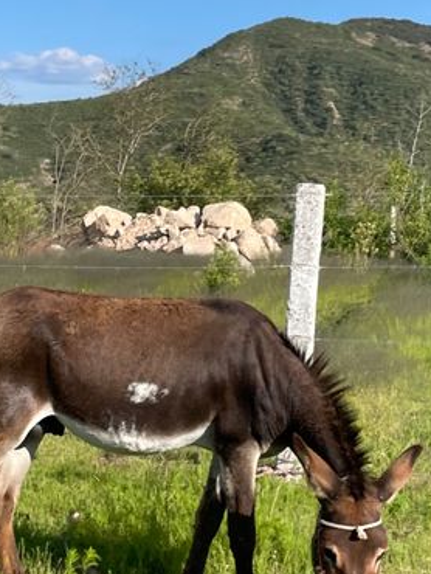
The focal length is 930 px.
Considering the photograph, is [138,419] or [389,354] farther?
[389,354]

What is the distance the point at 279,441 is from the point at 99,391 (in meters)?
0.92

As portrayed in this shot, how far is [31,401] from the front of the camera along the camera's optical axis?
436 centimetres

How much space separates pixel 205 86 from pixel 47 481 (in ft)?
131

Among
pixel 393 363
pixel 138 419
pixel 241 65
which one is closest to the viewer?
pixel 138 419

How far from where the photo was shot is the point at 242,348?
4.51 meters

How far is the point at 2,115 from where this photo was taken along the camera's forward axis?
13.6m

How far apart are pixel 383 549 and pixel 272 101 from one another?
4325cm

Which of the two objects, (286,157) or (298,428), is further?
(286,157)

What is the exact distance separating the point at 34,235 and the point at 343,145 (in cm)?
2981

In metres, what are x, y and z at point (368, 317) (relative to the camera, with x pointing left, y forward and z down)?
(-1.49, 9.19, 0.29)

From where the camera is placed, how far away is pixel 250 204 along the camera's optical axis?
15.6 meters

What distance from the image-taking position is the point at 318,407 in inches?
175

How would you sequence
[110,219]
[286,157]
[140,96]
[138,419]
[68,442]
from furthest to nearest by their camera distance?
[286,157], [140,96], [110,219], [68,442], [138,419]

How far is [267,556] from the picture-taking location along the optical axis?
5110 mm

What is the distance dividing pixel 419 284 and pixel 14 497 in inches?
231

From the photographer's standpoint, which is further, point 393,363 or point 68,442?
point 393,363

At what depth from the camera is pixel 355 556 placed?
3.89 meters

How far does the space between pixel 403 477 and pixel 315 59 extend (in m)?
53.6

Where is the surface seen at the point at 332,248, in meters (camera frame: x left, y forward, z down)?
(-1.39, 11.12, -0.45)

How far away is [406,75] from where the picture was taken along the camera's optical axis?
5494cm

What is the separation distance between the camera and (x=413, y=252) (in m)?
11.4

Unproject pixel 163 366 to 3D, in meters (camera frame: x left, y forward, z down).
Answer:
(0.25, 4.41, 0.38)
